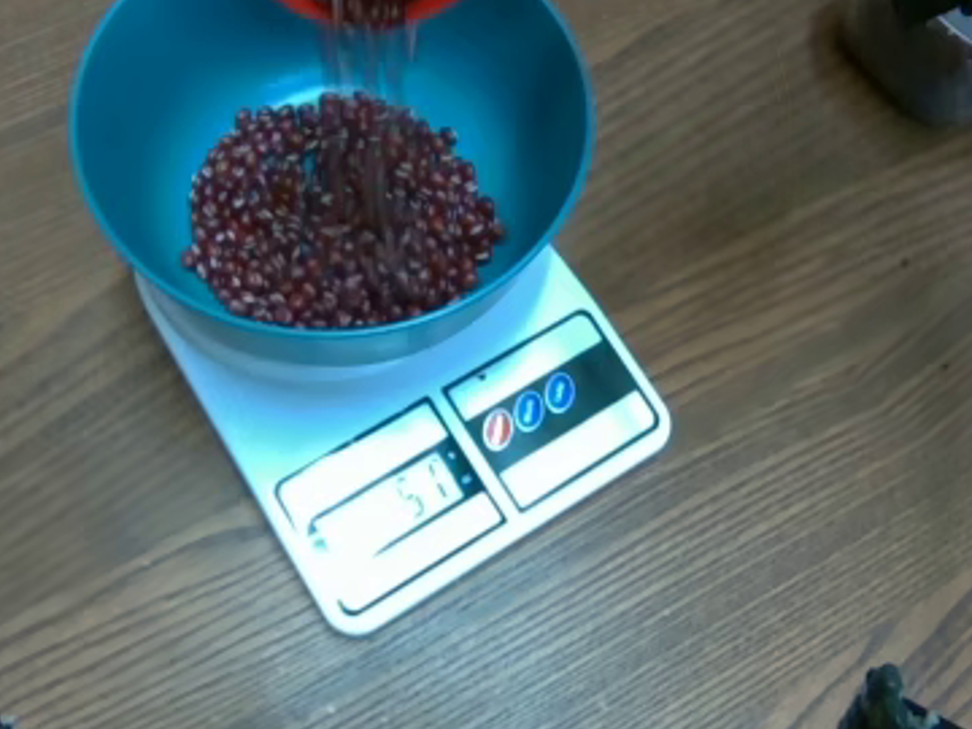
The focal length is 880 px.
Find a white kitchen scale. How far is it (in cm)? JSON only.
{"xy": [414, 457], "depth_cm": 32.8}
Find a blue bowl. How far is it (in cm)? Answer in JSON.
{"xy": [203, 52], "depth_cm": 32.7}
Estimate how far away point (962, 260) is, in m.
0.39
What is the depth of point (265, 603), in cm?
32.6
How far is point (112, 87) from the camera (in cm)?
29.1
